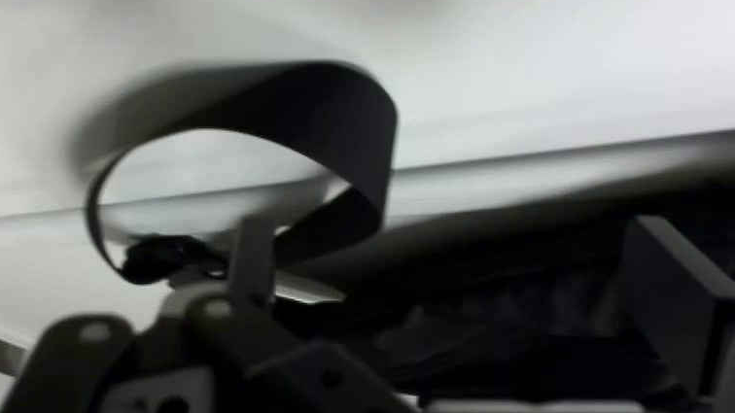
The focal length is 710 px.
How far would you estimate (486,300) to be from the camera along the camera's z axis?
14.34 inches

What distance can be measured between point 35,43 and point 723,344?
0.229 metres

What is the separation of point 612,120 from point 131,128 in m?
0.192

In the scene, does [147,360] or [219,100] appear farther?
[219,100]

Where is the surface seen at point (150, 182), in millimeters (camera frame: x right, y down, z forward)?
(-106, -12, 340)

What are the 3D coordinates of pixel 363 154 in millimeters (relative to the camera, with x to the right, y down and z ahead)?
(-2, -19, 251)

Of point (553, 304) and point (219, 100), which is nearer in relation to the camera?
point (219, 100)

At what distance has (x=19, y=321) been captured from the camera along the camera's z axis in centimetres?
59.4

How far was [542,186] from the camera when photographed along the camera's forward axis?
319 mm

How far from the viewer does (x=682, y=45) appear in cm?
23.1

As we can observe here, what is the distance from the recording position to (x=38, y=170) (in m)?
0.335

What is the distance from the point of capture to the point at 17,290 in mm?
515

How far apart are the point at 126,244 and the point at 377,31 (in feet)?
0.817

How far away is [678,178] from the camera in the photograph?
12.11 inches

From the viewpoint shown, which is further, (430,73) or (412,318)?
(412,318)

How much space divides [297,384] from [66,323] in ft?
0.135

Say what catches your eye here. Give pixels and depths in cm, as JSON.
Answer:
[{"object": "looped strap", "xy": [346, 107], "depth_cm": 24.7}, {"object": "pouch", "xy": [511, 310], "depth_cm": 36.1}]

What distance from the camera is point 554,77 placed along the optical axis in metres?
0.249
